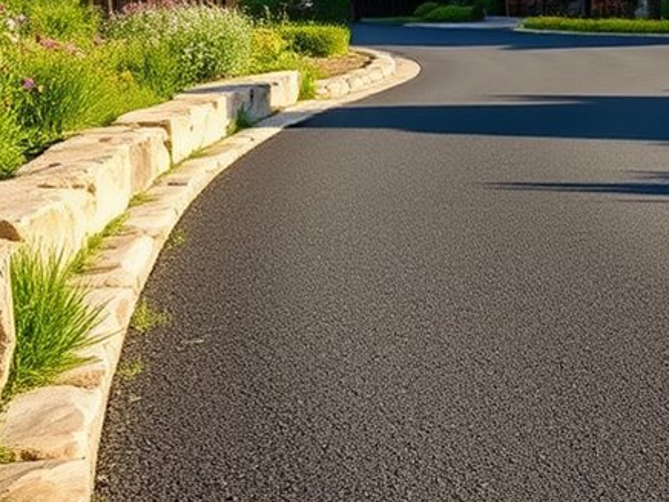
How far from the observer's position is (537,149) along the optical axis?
37.7 feet

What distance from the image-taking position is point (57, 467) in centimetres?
421

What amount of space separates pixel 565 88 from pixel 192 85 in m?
4.29

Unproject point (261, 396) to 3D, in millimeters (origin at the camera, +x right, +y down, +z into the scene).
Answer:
(-242, 491, 5151)

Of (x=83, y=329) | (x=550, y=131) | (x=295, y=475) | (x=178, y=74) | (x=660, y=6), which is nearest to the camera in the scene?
(x=295, y=475)

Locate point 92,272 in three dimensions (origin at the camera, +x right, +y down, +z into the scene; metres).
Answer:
(-1.03, 0.09, 6.63)

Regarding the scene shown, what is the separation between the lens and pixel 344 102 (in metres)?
16.1

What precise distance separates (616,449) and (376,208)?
4.66 m

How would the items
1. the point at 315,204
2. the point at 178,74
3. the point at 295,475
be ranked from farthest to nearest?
the point at 178,74
the point at 315,204
the point at 295,475

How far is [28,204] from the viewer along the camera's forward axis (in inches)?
241

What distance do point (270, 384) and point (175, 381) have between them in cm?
35

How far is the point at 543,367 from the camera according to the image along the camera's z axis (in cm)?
534

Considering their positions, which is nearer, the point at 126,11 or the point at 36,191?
the point at 36,191

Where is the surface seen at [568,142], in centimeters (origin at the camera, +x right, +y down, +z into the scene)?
(187, -87, 1191)

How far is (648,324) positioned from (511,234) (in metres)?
2.13

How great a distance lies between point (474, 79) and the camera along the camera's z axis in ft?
60.1

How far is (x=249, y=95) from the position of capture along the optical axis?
13945mm

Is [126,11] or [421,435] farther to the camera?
[126,11]

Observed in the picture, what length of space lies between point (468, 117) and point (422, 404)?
9139 millimetres

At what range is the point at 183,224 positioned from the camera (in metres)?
8.71

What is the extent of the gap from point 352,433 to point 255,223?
13.4 ft

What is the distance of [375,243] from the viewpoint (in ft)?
25.8

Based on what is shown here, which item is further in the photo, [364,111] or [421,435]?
[364,111]
